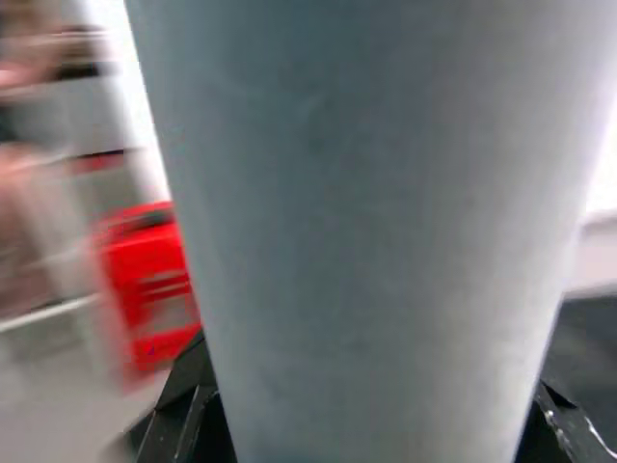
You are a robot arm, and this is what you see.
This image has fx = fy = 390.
Which is nearest the camera out of pixel (218, 388) and pixel (421, 116)? -> Pixel (421, 116)
Estimate how far from the lens pixel (567, 119) is. Use cm. -> 4.5cm
In this picture, how far from the camera is pixel (565, 149), in cm? -> 4.6cm
How far off is pixel (234, 160) from whoever took this picture, in cm? -> 4.6cm
How far does pixel (233, 268) lie from the point of view of this shot, in cm? -> 5.3cm
How far from the camera would you say pixel (325, 274) is, in cm? -> 4.9cm
